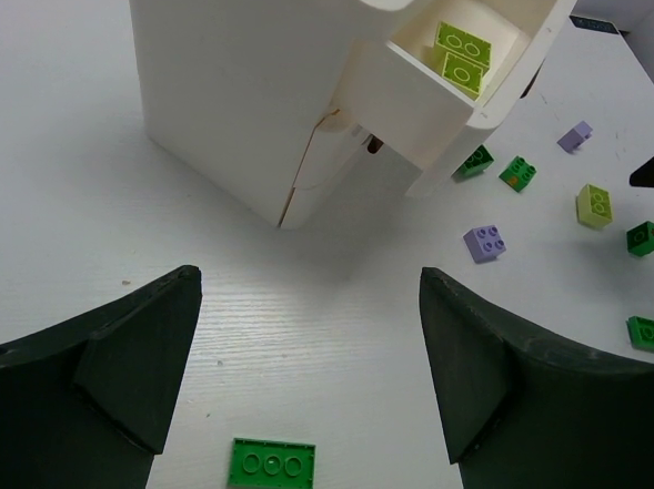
After turning the image a quarter turn counterclockwise, would the green brick seen at (261, 464) sit below or above the purple brick seen at (485, 245)?
below
Turn this photo 90° to the right: does the green brick seen at (261, 464) end up above or below the purple brick seen at (485, 245)?
above
